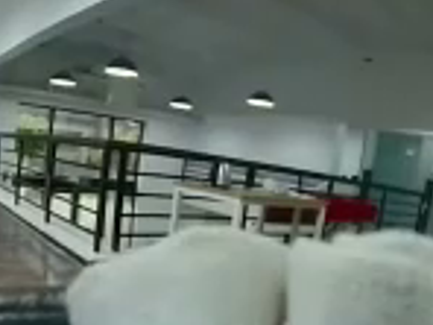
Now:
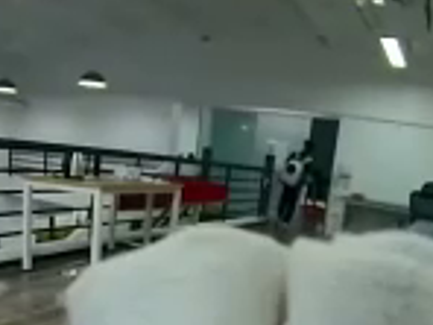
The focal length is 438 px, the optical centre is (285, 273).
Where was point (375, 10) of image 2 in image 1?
out of view
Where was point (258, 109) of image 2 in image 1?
[424, 133]
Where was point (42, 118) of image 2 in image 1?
[213, 133]
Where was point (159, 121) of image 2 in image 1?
[324, 141]
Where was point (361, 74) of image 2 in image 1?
out of view
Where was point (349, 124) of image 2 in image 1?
out of view
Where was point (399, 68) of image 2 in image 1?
out of view
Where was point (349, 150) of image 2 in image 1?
out of view
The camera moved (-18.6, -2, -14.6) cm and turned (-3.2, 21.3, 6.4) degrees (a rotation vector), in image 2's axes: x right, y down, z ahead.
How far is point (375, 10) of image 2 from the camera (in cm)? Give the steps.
In image 1: out of view, so can't triangulate
Estimated depth ≈ 403.0 cm
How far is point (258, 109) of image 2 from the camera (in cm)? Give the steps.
In image 1: (424, 133)
Lens distortion: too large to triangulate
Estimated depth ≈ 546.8 cm
